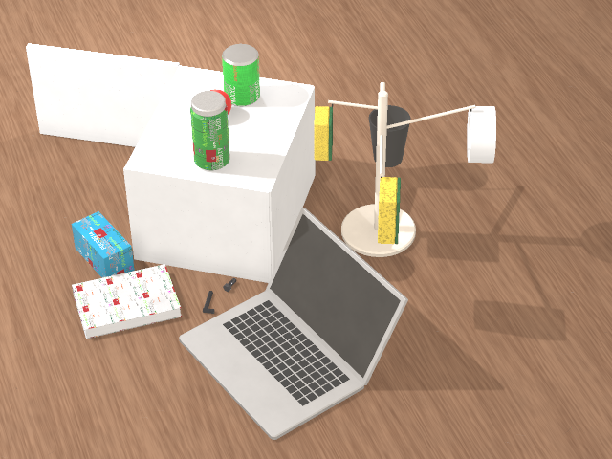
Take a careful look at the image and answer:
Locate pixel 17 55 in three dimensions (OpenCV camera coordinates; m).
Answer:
(-0.699, -0.421, 3.602)

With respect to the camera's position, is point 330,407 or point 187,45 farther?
point 187,45

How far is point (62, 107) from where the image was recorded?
10.849 ft

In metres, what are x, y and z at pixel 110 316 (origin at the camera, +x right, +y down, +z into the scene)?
(-0.383, 0.172, 2.914)

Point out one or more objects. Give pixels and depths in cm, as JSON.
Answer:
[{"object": "laptop", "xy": [301, 332], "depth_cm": 289.7}, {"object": "jar", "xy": [209, 130], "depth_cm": 282.7}]

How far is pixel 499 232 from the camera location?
122.94 inches

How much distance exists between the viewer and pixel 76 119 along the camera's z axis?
332.1 centimetres

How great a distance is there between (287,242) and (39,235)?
21.89 inches

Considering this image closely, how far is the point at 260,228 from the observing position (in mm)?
2919

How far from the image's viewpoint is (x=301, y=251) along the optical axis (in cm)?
291.1

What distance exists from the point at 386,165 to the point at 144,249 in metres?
0.553

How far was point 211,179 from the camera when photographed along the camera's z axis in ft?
9.457

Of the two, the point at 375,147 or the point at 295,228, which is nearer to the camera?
the point at 295,228

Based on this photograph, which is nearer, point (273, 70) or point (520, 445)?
point (520, 445)

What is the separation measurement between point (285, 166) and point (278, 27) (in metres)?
0.827

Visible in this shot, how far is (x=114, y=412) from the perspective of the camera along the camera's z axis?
2767mm

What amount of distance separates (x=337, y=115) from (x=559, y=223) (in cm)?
59.7

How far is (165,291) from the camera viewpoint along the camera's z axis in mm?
2966
